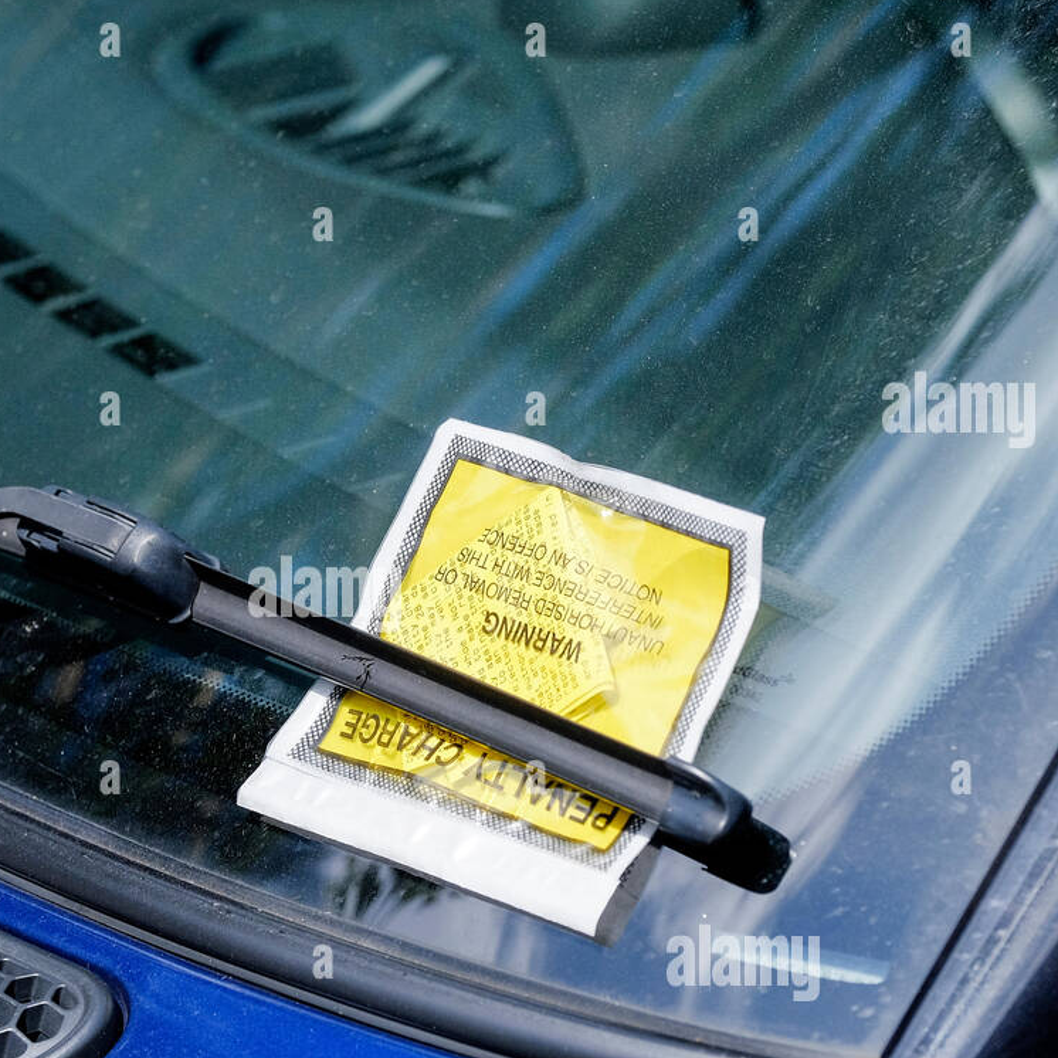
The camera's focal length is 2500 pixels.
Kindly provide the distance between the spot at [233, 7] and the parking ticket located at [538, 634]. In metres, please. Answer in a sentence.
The spot at [233, 7] and the parking ticket located at [538, 634] are 0.356 m apart.
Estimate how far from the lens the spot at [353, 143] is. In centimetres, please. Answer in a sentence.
Along the camera's viewing axis, the spot at [353, 143] is 102.7 cm out.
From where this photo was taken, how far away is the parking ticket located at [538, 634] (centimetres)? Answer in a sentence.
From where the picture was taken, the parking ticket located at [538, 634] is about 88.1 cm away.
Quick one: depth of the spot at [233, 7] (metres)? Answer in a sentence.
Along the camera's viewing axis, the spot at [233, 7] is 1.078 m out.
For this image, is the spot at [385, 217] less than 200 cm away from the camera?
Yes.
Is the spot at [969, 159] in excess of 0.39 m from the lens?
Yes.
